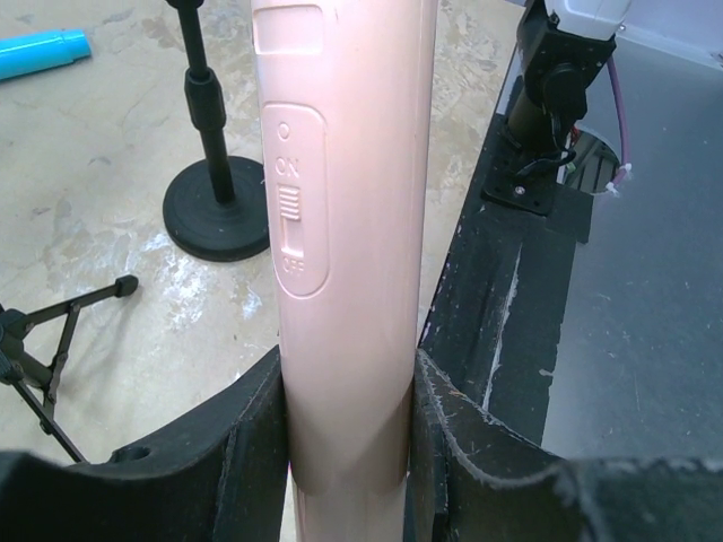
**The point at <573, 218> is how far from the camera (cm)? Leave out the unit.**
47.8

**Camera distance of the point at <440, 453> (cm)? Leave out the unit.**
8.3

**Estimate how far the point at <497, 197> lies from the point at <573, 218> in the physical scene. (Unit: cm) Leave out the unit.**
8.0

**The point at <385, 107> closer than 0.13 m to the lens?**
Yes

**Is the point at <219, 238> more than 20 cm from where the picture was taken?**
Yes

